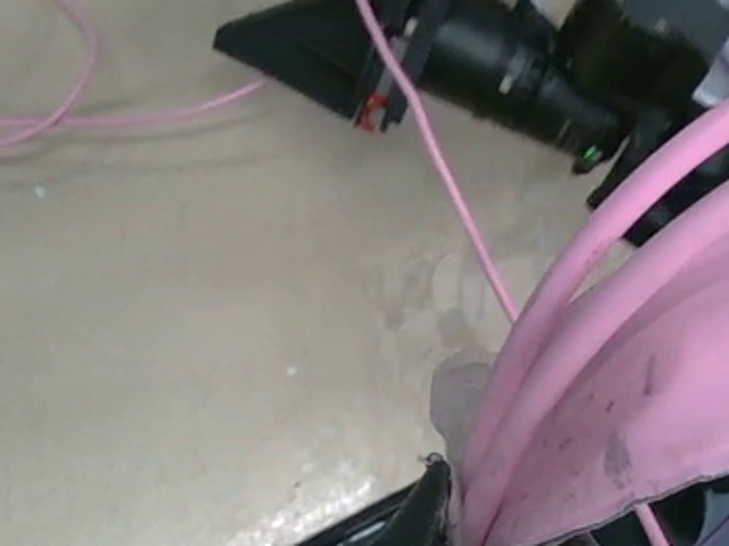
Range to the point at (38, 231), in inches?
~19.7 in.
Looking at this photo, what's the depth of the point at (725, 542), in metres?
~0.724 m.
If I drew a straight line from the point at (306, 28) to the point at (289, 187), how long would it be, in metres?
~0.129 m.
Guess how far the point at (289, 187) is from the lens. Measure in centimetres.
~57.3 cm.
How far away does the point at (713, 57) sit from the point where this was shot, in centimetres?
~37.9 cm.
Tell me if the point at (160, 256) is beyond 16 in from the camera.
Yes.
